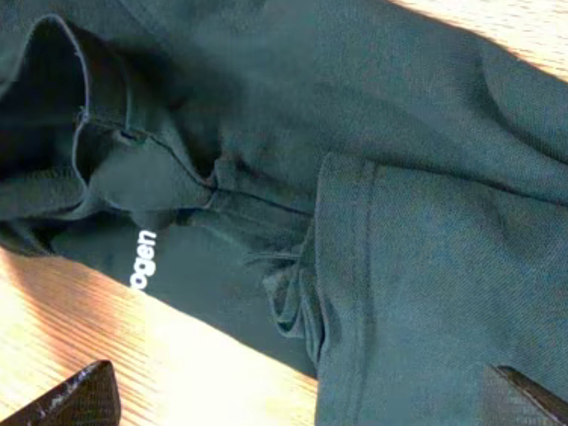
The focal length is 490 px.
The real-world distance between point (x=213, y=246) and point (x=316, y=287) is approximately 6 centimetres.
Point (x=423, y=314) lies at roughly 19 centimetres from the camera.
The z-distance from the camera to point (x=213, y=246) is 25 centimetres.
In camera coordinates, point (x=540, y=103) has a depth of 17 centimetres.
The photo places point (x=485, y=118) at a depth of 18 centimetres.
From the viewpoint of this photo, point (x=444, y=163) is 20 centimetres away.
The photo places point (x=401, y=290) at a depth of 19 centimetres.
